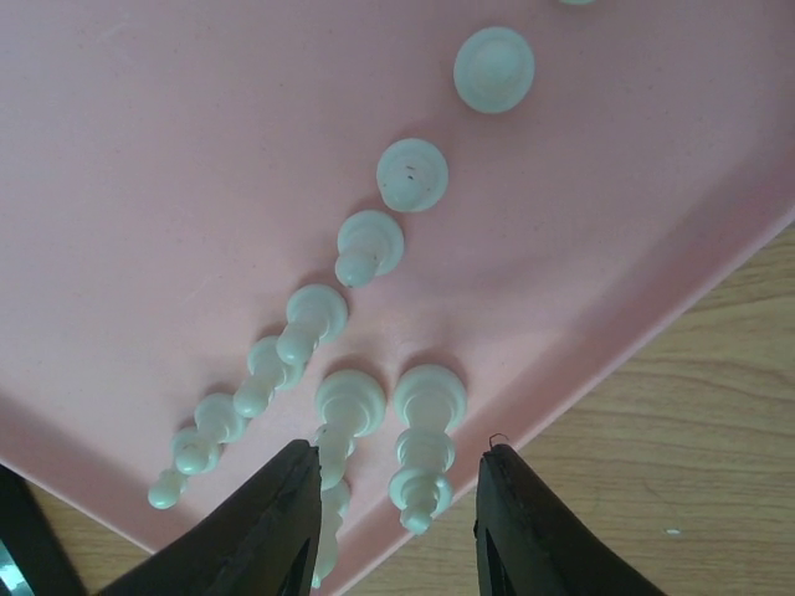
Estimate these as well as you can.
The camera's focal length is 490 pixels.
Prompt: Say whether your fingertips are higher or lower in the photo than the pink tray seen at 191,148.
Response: lower

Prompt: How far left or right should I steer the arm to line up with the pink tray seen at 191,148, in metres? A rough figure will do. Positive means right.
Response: -0.05

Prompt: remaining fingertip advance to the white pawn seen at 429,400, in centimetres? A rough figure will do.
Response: 3

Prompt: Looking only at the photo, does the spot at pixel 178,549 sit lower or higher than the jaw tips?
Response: lower

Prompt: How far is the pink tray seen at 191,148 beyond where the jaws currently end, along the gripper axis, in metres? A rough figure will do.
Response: 0.05

